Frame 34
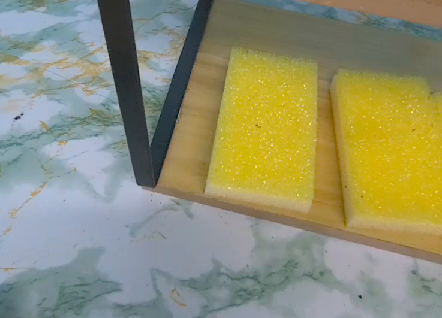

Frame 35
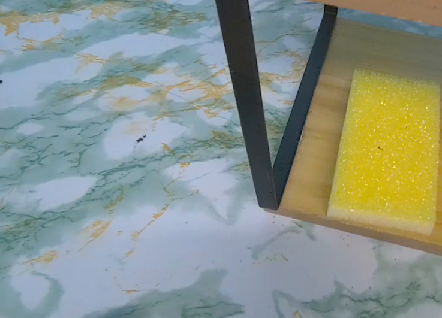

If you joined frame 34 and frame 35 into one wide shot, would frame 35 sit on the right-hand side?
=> no
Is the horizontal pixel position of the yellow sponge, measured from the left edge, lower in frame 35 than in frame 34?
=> no
